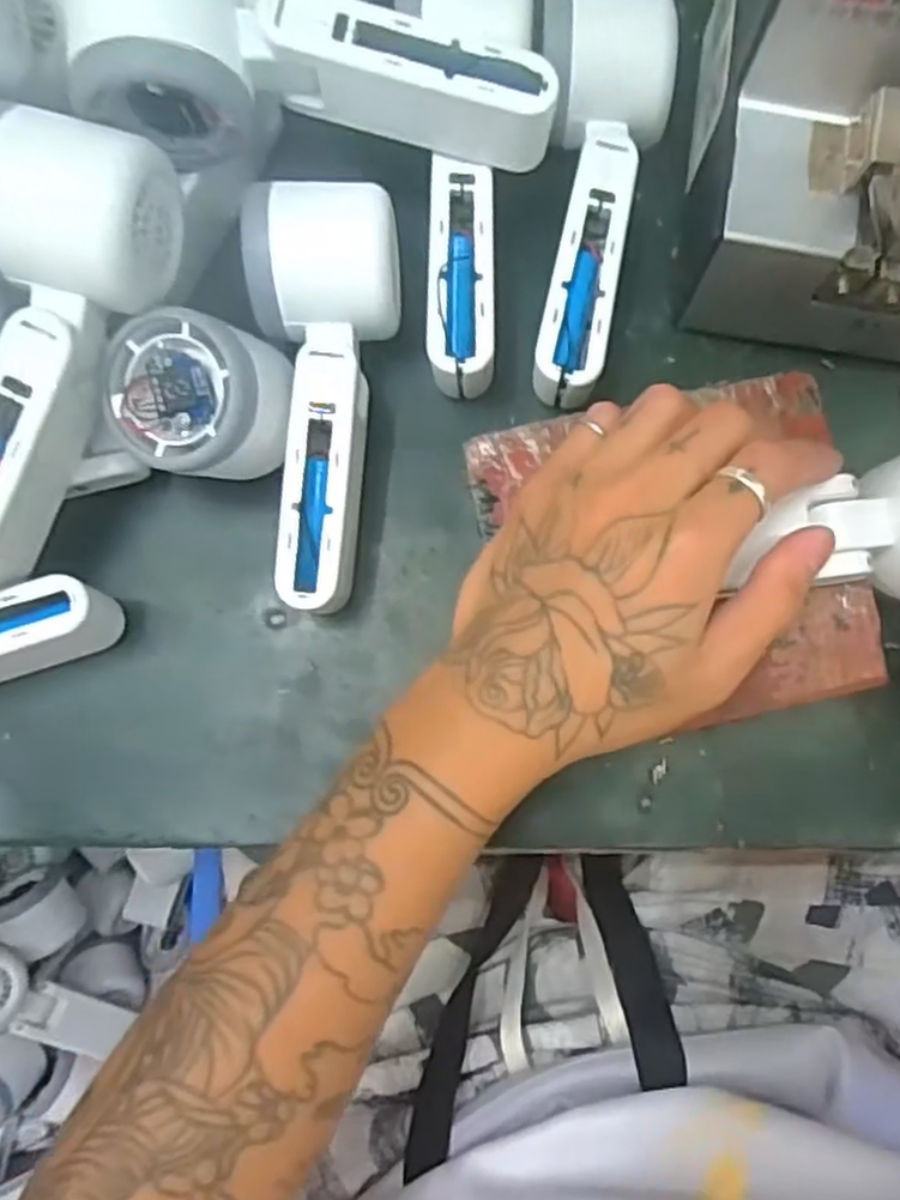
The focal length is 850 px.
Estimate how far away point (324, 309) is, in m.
0.309
